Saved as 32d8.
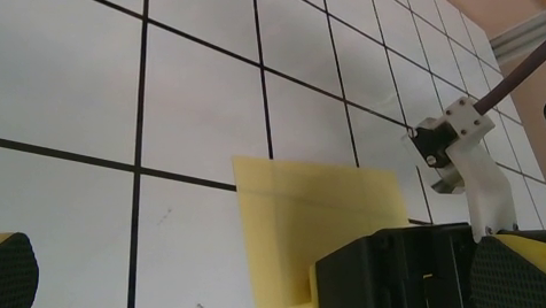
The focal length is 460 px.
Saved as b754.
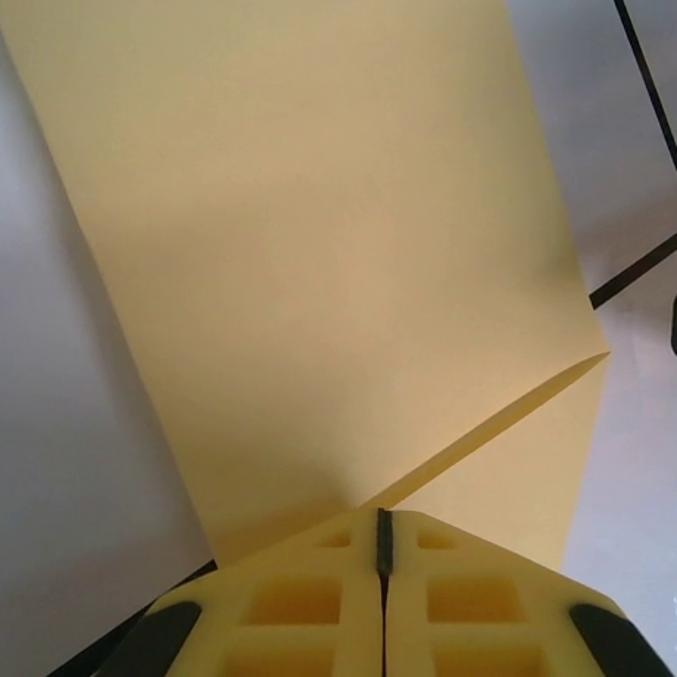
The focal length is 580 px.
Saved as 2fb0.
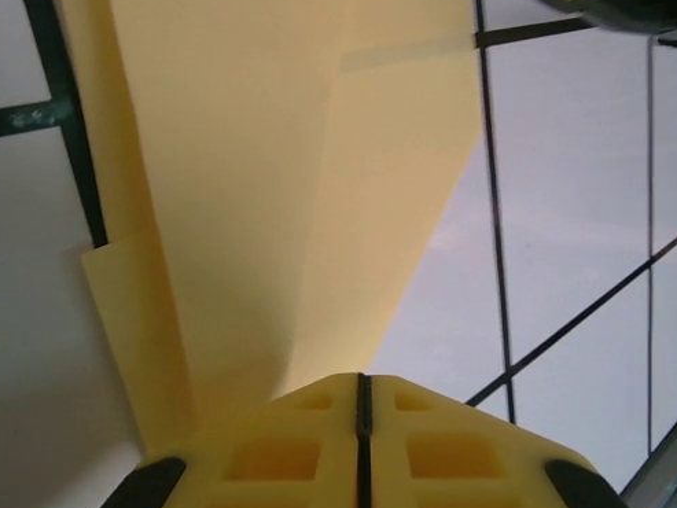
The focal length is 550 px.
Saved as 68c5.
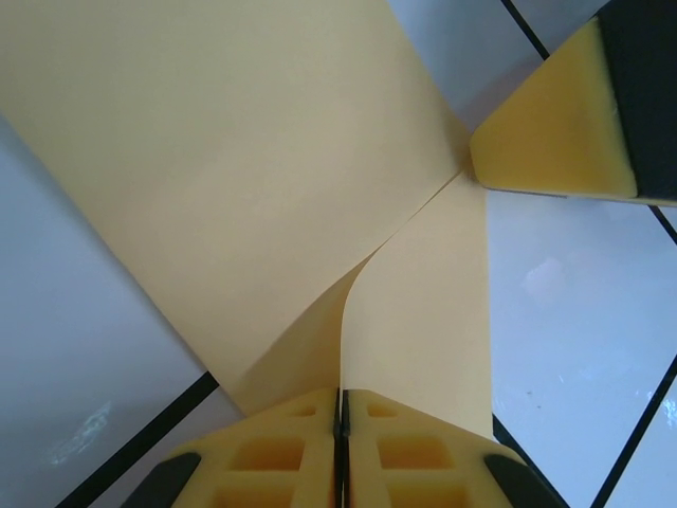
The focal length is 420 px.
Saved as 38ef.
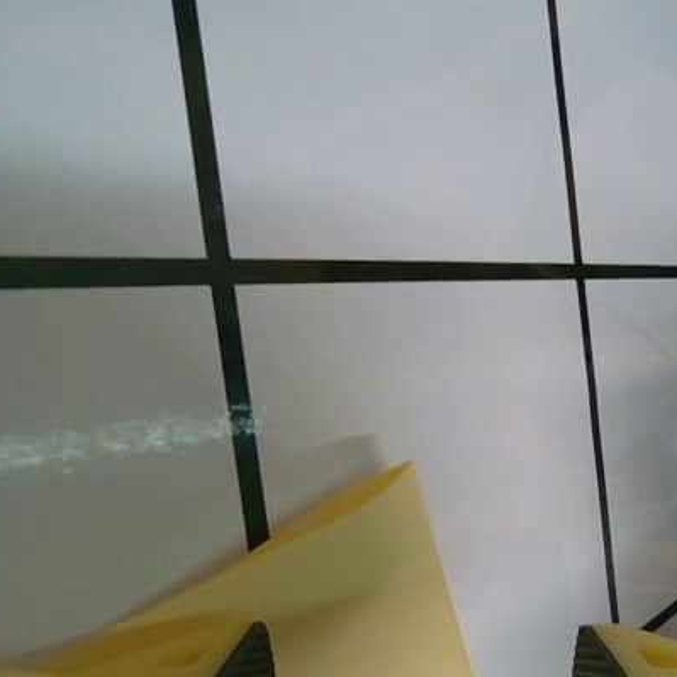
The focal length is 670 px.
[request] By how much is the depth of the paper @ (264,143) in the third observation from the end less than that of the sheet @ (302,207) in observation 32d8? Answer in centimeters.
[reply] 20.4 centimeters.
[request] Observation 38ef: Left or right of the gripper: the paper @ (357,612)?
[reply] Left.
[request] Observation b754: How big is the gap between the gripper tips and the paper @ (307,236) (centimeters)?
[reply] 5.4 centimeters.
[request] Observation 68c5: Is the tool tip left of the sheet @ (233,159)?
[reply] No.
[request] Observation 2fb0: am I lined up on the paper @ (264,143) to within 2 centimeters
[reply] No.
